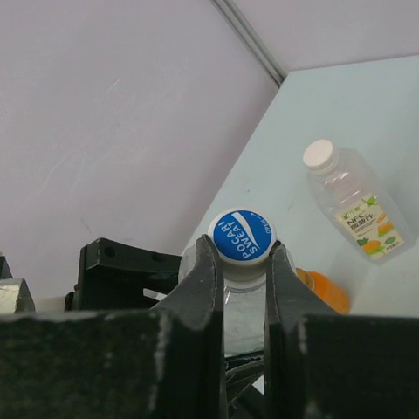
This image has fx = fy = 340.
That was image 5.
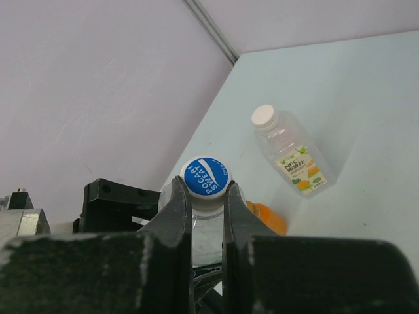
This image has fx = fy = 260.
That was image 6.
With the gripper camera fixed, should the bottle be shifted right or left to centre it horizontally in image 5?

left

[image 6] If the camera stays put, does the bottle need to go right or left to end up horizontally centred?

left

